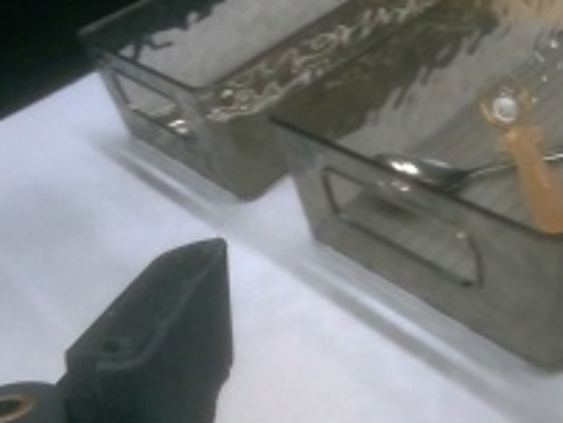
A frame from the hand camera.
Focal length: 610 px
Input: From the camera's point of view, is the orange-handled utensil at pixel (x=539, y=186) more than 6 inches away? Reply YES or NO.
Output: YES
Input: Camera-to-spot at pixel (x=186, y=91) range? (Unit: inches)
Output: Depth: 12.8 inches.
Input: depth of the spot at pixel (x=211, y=105)
(Unit: inches)
Output: 12.7 inches, roughly.
Input: If I drew a straight line from the orange-handled utensil at pixel (x=539, y=186) to the spot at pixel (x=186, y=91), how long would it be? (Unit: inches)
Output: Somewhere around 7.3 inches.
Input: Is the distance from the camera to the spot at pixel (x=275, y=407) smaller than the distance from the camera to the spot at pixel (x=147, y=393)? Reply YES or NO.
Output: NO
Input: Kindly provide the distance between the spot at pixel (x=147, y=393) and the spot at pixel (x=275, y=407). (Unit: inches)
Output: The distance is about 7.7 inches.
Input: From where this photo was taken, how far away is the spot at pixel (x=446, y=256)? (Unit: inches)
Output: Around 11.2 inches.
Input: I'd like to know how much farther the spot at pixel (x=113, y=138) is than the spot at pixel (x=239, y=323) from where the camera is. (Unit: inches)
Output: by 6.8 inches
